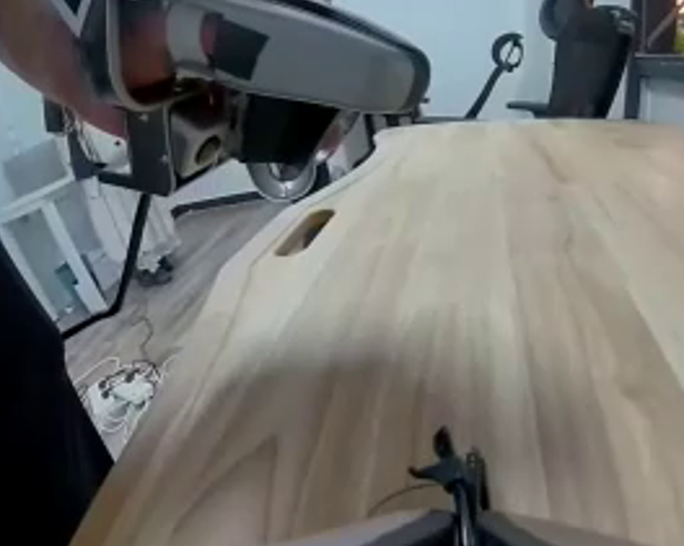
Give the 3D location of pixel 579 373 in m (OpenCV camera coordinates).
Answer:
(0.117, 0.051, 0.167)

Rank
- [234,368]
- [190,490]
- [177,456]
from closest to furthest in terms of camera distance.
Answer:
1. [190,490]
2. [177,456]
3. [234,368]

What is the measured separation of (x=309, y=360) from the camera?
233mm

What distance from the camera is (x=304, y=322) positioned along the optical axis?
0.272 metres

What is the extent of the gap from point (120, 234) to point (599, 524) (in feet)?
7.863

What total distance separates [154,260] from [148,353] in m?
0.751

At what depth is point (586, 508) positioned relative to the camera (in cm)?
10.9

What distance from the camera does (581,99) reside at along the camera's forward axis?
38.41 inches

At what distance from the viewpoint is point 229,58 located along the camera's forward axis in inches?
5.68

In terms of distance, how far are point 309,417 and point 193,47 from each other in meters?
0.171

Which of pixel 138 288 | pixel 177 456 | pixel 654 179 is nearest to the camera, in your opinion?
pixel 177 456

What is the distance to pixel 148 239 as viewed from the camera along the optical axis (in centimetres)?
225.4

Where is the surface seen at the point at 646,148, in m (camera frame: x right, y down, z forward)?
(0.508, -0.237, 0.530)

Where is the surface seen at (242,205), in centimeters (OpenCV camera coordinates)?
(-86.8, -57.9, 350.4)

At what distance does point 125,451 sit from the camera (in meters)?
0.204

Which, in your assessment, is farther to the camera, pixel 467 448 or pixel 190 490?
pixel 190 490

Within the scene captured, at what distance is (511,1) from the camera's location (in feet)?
7.000

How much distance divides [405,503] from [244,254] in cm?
31.4

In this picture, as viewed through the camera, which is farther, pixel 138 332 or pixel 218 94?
pixel 138 332

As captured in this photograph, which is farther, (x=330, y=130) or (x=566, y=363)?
(x=330, y=130)

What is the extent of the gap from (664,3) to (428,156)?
1.753 meters

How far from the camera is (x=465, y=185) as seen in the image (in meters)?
0.471

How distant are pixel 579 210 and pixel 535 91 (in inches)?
89.10
